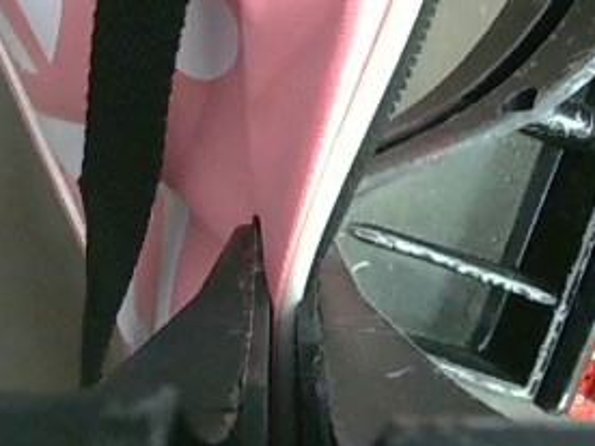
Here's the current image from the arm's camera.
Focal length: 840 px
The distance between the lens and the surface at [134, 70] is 0.14 m.
Seen from the camera, the surface at [197, 244] lies at a depth of 0.16 m.
Of the two, the surface at [419, 130] and the surface at [348, 169], the one nearest the camera is the surface at [348, 169].
Relative to the camera, the surface at [516, 207] sits at a depth of 0.20 m.
When the surface at [154, 59] and the surface at [475, 233] are compared by camera distance, the farther is the surface at [475, 233].
